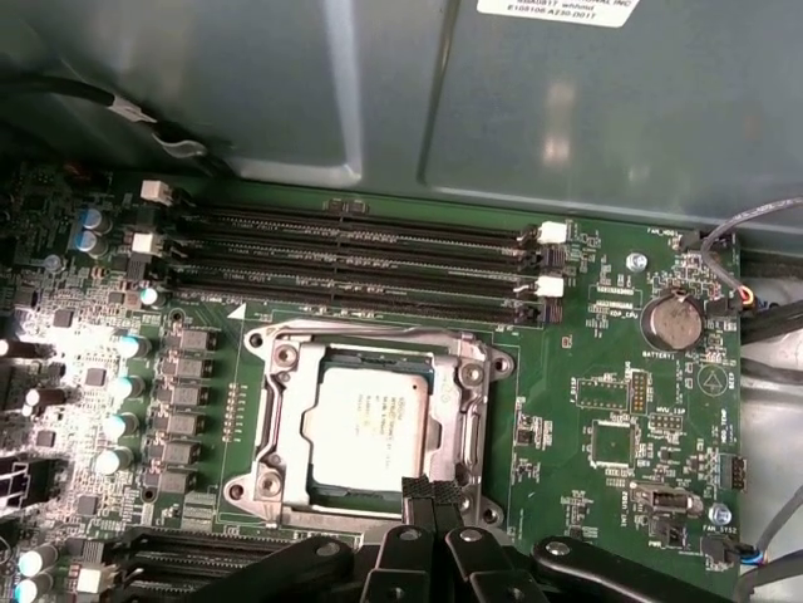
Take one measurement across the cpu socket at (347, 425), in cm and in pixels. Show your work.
Actual size ≈ 8.3 cm
Edges: (258, 419), (484, 436)
Size in the image = √((484 - 258)² + (436 - 419)²) = 227 px
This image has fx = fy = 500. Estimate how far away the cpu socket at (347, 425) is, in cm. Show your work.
Distance from the camera = focal length × actual size / size in the image = 500 × 8.3 / 227 = 18.3 cm
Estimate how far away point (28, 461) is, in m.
0.174
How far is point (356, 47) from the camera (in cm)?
11.6
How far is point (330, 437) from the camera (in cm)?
17.9
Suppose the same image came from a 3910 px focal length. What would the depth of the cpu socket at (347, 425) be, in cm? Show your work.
Distance from the camera = focal length × actual size / size in the image = 3910 × 8.3 / 227 = 143.0 cm
